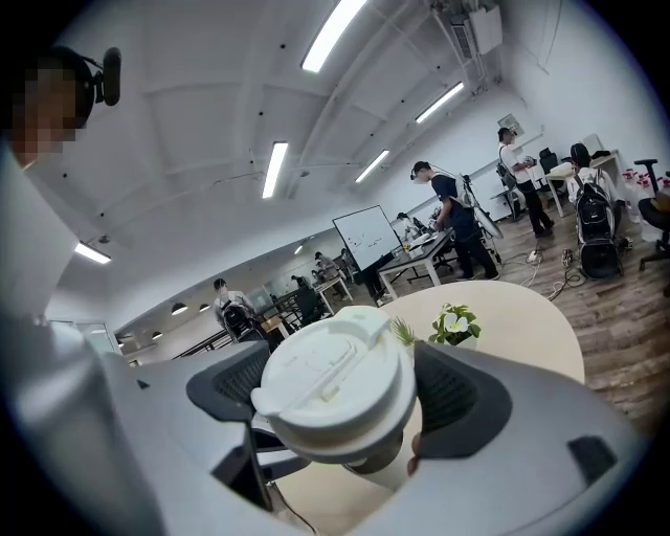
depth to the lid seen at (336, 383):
0.06m.
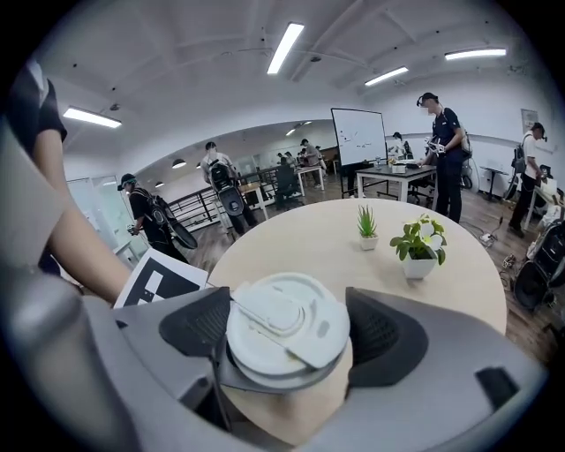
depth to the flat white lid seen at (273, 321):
0.06m.
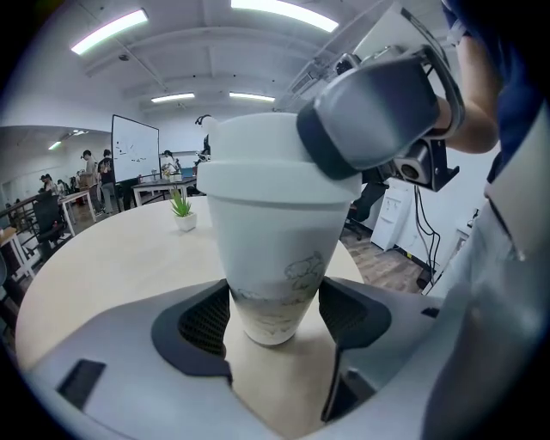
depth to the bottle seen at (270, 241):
0.04m.
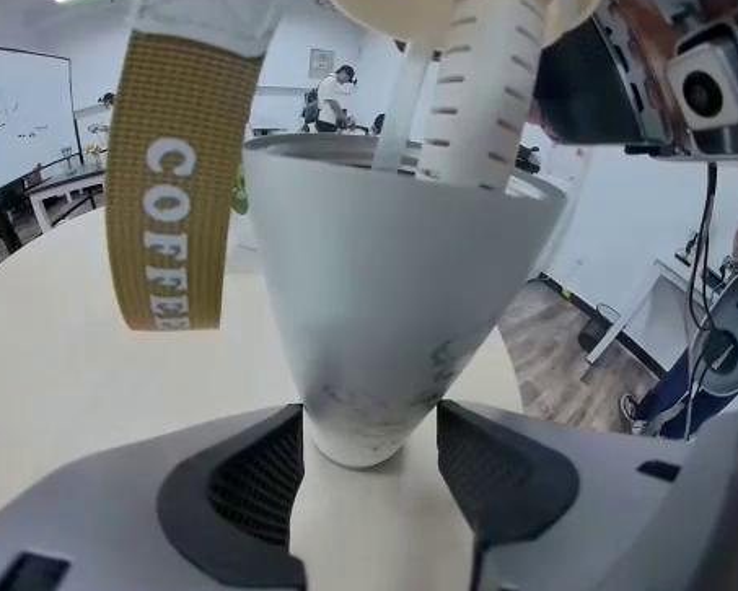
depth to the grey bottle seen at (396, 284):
0.05m.
